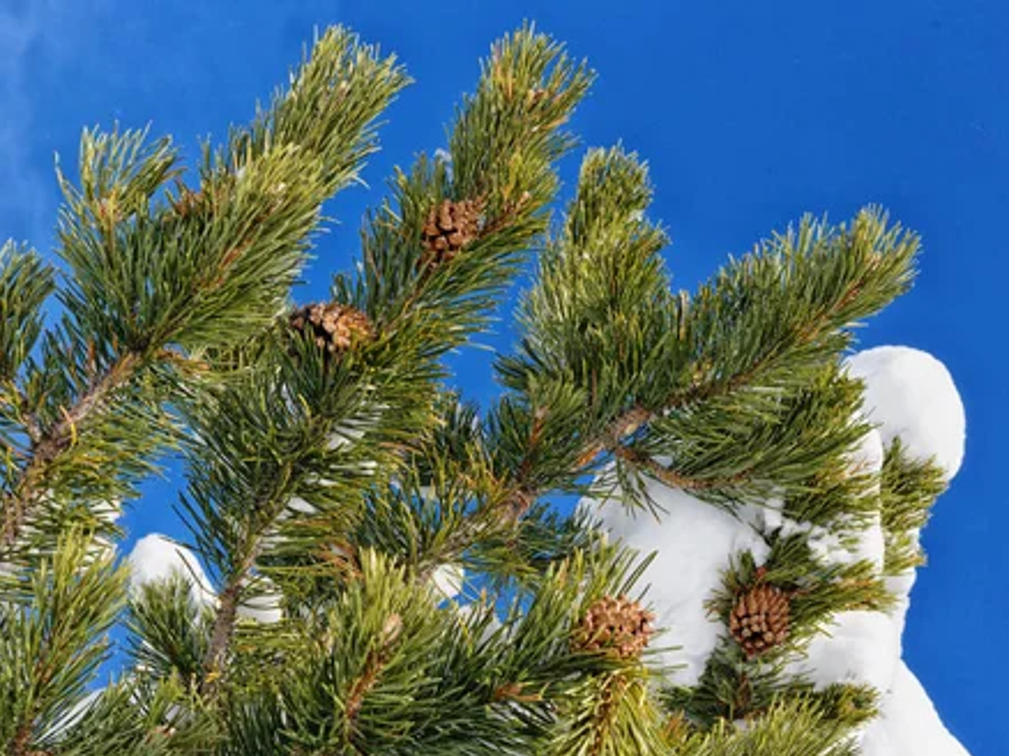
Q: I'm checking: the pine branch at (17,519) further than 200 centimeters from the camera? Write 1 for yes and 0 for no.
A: 0
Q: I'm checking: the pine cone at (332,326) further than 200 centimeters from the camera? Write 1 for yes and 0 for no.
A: 0
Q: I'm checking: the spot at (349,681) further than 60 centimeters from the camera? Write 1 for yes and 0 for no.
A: 1
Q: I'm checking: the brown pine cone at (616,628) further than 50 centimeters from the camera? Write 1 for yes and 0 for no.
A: 1
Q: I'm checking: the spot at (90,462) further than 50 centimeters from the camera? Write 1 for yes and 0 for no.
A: 1
